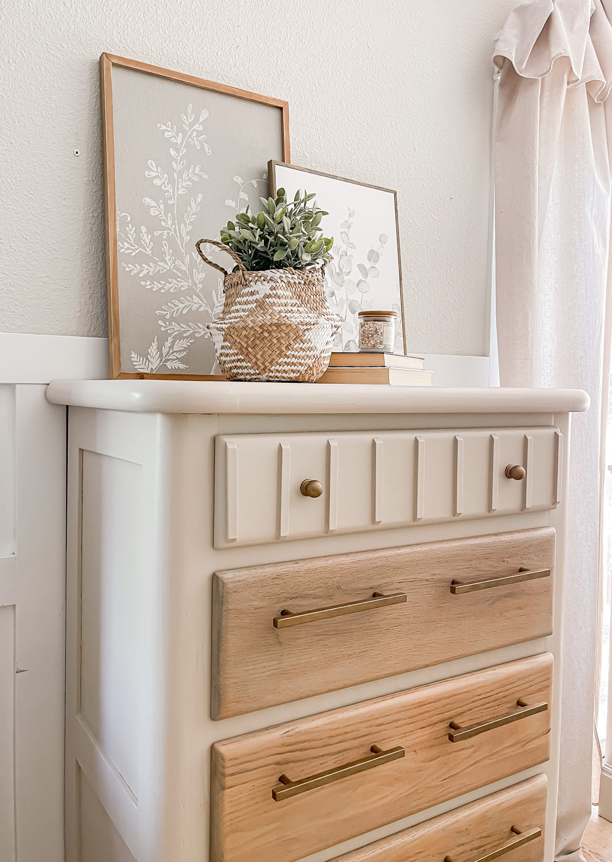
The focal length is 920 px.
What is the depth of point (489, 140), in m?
2.32
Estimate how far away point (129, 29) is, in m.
1.77
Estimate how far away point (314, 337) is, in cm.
157.5
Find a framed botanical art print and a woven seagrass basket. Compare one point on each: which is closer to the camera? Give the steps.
Framed botanical art print: pixel (175, 206), depth ≈ 178.6 cm
Woven seagrass basket: pixel (272, 322), depth ≈ 153.4 cm
Comparison: 153.4 < 178.6
Closer: woven seagrass basket
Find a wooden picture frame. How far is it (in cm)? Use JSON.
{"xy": [195, 224], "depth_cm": 180.9}
